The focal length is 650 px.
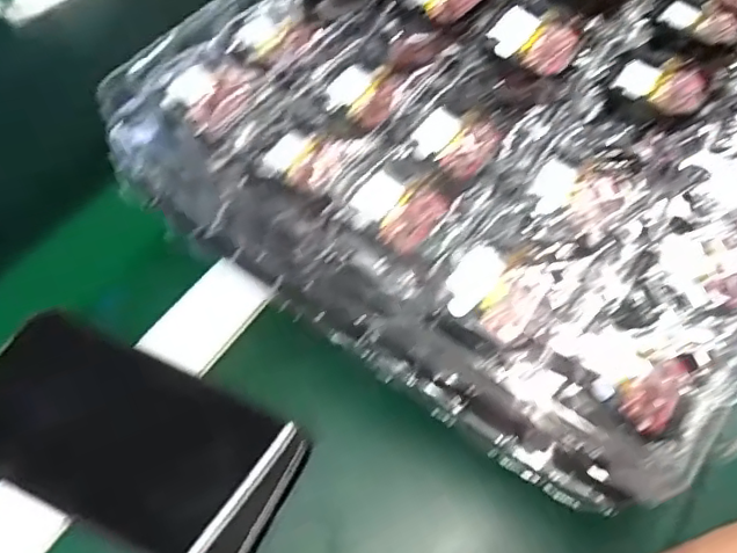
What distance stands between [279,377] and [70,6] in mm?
618

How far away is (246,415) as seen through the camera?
1.101 feet

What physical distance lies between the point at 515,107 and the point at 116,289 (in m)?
0.285

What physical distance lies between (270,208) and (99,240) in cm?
17.2

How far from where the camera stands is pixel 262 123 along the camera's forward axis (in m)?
0.286

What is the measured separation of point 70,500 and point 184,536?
5.6cm

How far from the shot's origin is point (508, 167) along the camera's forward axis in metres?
0.263

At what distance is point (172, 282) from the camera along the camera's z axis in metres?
0.455

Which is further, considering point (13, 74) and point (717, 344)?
point (13, 74)

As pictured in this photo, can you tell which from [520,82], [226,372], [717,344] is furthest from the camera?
[226,372]

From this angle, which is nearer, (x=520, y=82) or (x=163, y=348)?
(x=520, y=82)

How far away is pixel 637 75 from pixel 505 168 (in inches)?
2.97

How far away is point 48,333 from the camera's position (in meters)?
0.358

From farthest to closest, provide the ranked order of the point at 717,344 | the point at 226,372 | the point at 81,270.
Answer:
the point at 81,270 → the point at 226,372 → the point at 717,344

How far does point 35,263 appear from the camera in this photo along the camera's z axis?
41.8 centimetres

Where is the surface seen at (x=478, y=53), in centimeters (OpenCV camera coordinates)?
(5.0, -10.0, 28.2)

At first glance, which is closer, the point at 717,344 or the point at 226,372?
the point at 717,344

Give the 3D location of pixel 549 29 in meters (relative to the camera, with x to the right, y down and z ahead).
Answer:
(0.084, -0.114, 0.285)

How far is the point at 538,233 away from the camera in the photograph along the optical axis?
0.249m

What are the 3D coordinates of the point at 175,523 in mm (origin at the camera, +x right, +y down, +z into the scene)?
(-81, 106, 307)

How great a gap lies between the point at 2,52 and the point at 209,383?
59.7 centimetres

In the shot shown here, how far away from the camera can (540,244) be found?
9.71 inches

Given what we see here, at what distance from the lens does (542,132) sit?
26.6 centimetres
